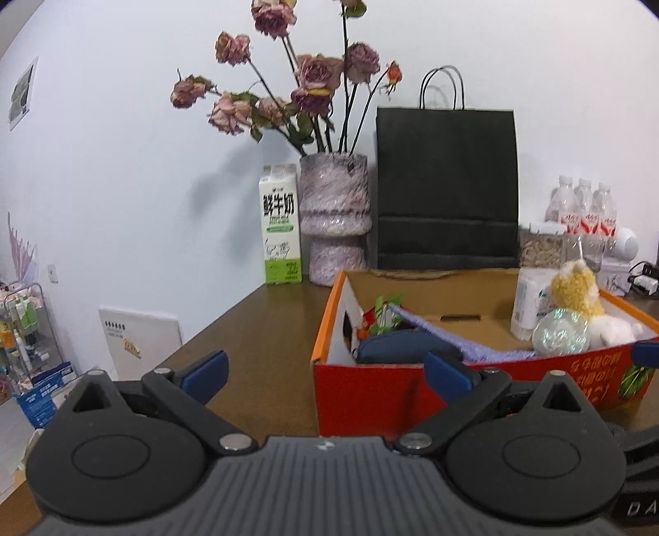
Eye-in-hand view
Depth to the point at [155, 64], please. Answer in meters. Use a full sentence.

The point at [155, 64] appears at a camera distance of 0.640 m.

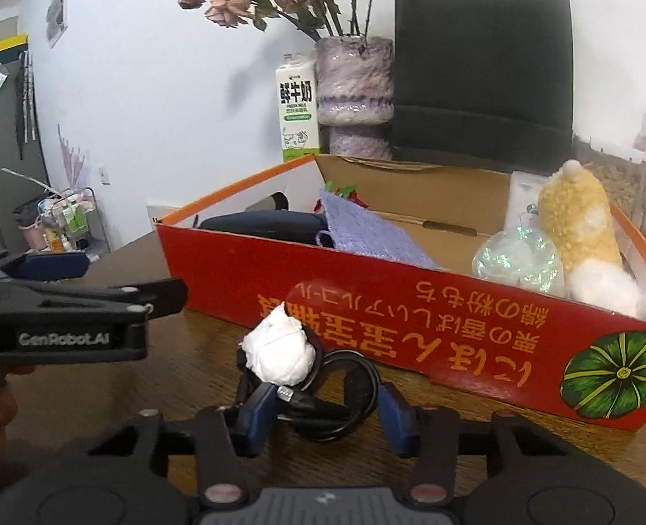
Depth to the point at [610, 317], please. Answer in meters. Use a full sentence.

The point at [610, 317] appears at a camera distance of 0.107 m.

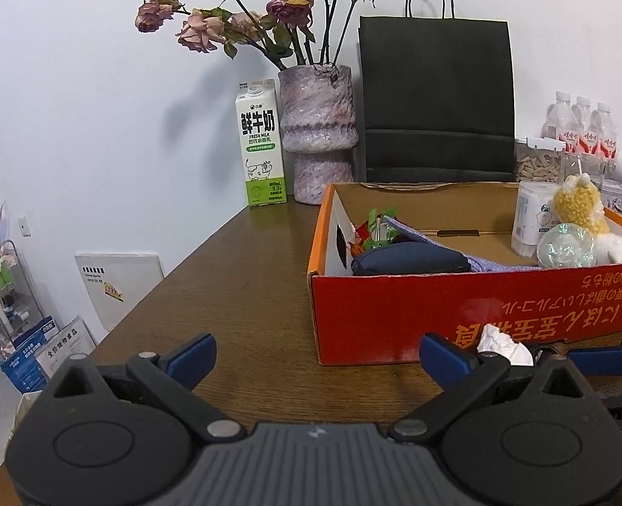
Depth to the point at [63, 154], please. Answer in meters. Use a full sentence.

The point at [63, 154] appears at a camera distance of 0.771 m.

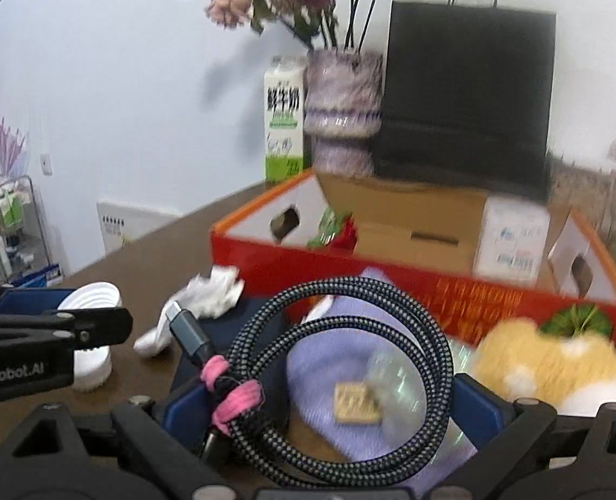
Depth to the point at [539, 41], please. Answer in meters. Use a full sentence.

The point at [539, 41] appears at a camera distance of 0.436 m.

